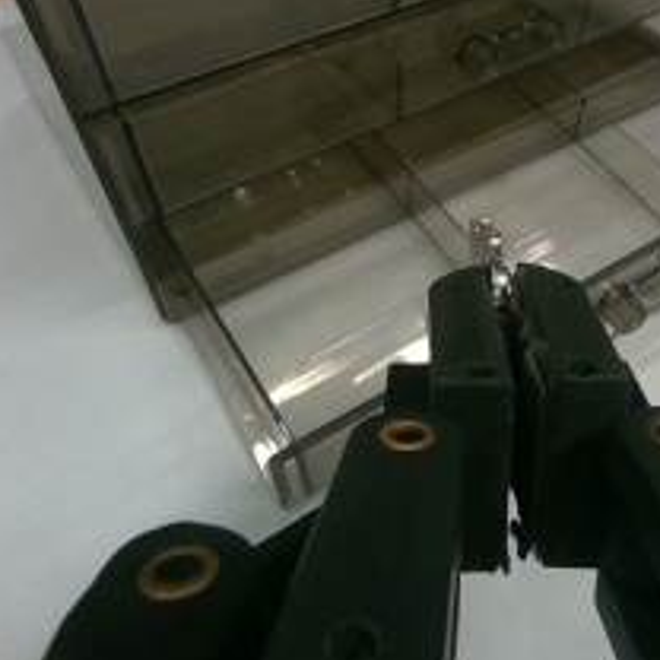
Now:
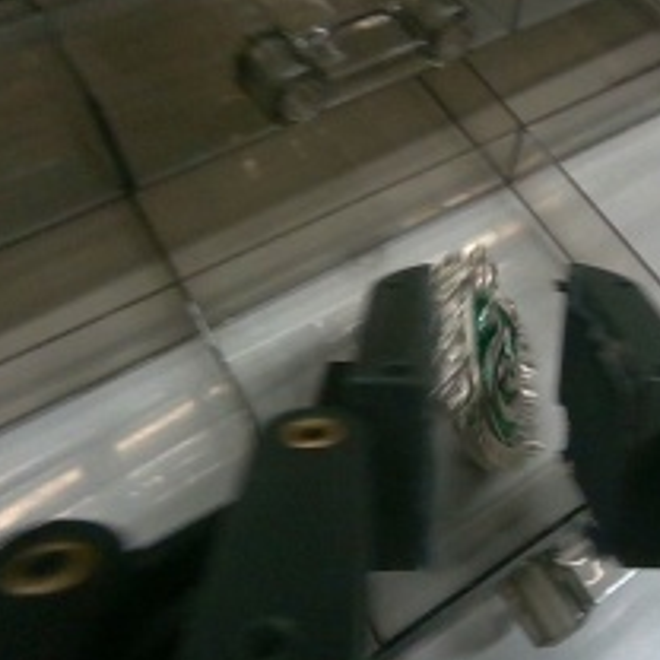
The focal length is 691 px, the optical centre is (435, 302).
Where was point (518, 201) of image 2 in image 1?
[581, 149]
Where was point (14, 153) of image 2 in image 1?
[366, 90]
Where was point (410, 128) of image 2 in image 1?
[511, 112]
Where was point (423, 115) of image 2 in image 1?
[518, 105]
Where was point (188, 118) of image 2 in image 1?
[433, 79]
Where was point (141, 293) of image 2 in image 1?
[371, 198]
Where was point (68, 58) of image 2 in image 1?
[399, 44]
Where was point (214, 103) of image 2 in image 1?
[445, 72]
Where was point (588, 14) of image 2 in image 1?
[612, 45]
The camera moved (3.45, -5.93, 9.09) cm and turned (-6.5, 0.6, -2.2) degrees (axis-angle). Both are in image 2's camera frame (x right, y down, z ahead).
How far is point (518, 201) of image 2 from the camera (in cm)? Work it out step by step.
Same point in image 1: (581, 149)
Lens distortion: small
Without the rotation = (581, 149) rotated by (6.5, -0.6, 2.2) degrees = (585, 71)
Disparity in y = 71 - 201 = -130 px
Pixels from centre = 71 - 302 = -231 px
Depth = (focal length * move down - pixels from centre * move ahead) / disparity = (691 * (-5.93) - (-231) * 9.09) / (-130) = (-4097.63 - (-2099.79)) / (-130) = -1997.84 / (-130) = 15.4 cm
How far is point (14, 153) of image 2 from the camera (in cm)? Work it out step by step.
Same point in image 1: (366, 90)
Lens distortion: small
Without the rotation = (366, 90) rotated by (6.5, -0.6, 2.2) degrees = (366, -2)
Disparity in x = 366 - 14 = 352 px
Pixels from centre = 366 - 435 = -69 px
Depth = (focal length * move right - pixels from centre * move ahead) / disparity = (691 * 3.45 - (-69) * 9.09) / 352 = (2383.95 - (-627.21)) / 352 = 3011.16 / 352 = 8.6 cm
